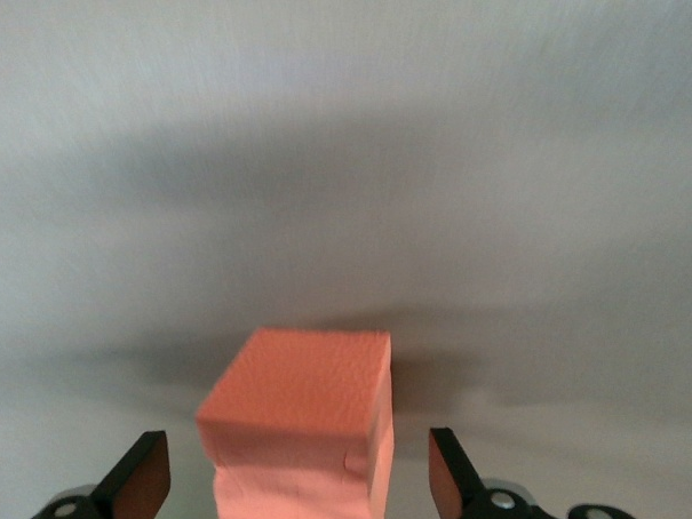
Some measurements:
How far from the tips of my gripper is the block at (303, 446)? [cm] 2cm
